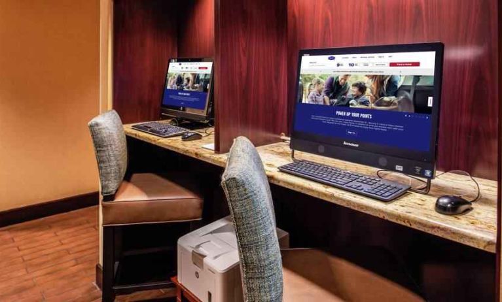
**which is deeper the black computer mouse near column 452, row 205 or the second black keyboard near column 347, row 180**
second black keyboard

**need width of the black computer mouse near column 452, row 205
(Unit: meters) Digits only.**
0.052

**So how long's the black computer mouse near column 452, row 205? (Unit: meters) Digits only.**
0.103

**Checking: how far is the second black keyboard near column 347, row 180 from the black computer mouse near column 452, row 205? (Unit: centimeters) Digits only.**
36.2

